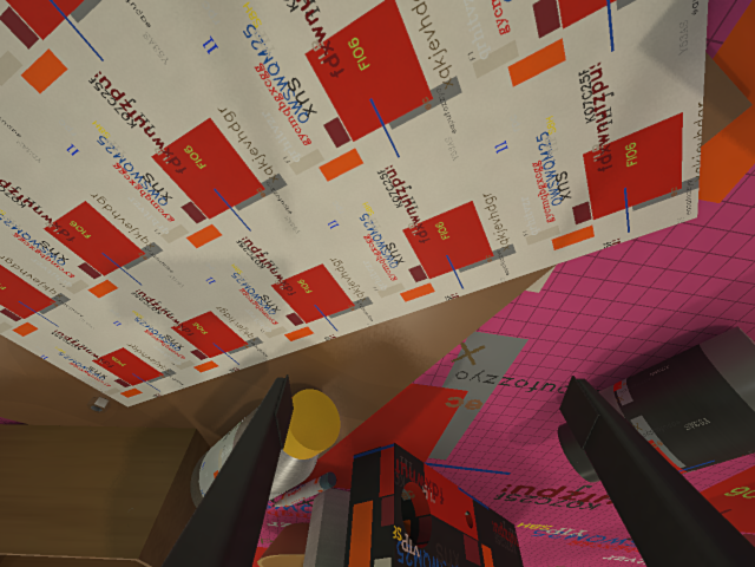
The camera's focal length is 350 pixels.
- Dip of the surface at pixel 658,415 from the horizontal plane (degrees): 70
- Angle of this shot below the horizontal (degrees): 49
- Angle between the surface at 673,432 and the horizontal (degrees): 50
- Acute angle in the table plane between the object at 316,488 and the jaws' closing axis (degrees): 49
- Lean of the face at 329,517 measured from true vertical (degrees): 0
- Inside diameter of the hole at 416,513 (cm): 4
